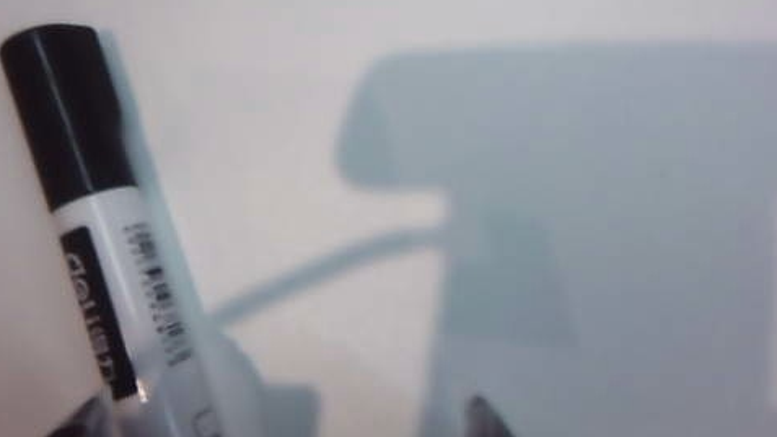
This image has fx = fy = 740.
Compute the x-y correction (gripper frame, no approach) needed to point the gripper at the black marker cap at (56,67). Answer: 1.7 inches to the left, then 0.9 inches up
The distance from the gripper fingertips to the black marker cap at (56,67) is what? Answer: ~2.7 inches
